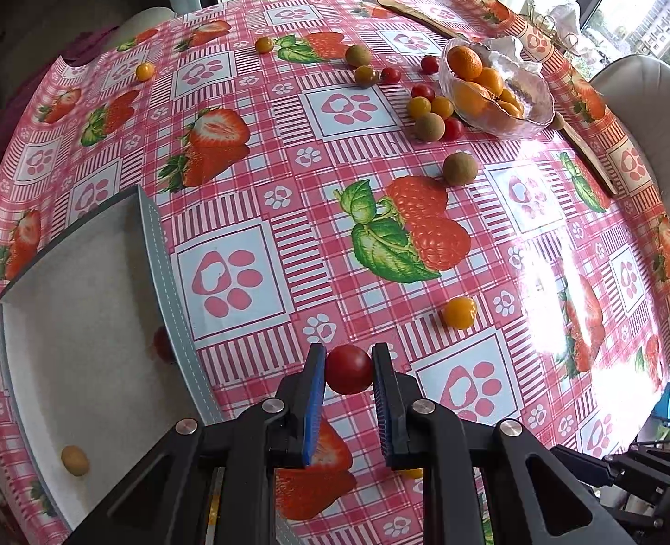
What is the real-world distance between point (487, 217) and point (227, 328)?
0.204 meters

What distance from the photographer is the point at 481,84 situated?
0.215 metres

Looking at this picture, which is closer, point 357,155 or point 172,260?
point 172,260

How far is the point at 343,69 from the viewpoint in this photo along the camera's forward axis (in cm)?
24.0

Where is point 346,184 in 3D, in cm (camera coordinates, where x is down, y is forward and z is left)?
(-6.3, 19.8, -0.8)

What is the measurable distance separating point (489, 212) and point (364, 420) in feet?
0.586

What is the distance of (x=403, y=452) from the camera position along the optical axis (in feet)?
0.211

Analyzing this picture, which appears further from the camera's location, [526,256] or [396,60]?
[396,60]

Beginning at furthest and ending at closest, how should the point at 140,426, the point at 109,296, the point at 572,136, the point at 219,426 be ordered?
1. the point at 572,136
2. the point at 109,296
3. the point at 140,426
4. the point at 219,426

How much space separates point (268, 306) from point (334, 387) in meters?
0.076

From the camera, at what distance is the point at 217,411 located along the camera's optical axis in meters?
0.143

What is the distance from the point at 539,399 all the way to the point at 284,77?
362mm

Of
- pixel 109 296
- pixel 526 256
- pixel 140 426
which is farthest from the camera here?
pixel 526 256

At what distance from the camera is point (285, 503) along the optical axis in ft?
0.453

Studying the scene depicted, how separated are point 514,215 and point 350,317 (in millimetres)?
161

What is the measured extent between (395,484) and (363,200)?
194 mm

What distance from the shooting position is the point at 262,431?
0.222 ft

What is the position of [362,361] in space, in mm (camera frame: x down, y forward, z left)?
(37, 114, -11)

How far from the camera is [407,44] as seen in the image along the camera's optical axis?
0.873ft

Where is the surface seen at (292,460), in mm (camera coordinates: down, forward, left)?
(51, 65, 12)

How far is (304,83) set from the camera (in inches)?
9.08

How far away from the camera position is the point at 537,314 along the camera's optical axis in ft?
0.586

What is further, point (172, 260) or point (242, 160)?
point (242, 160)
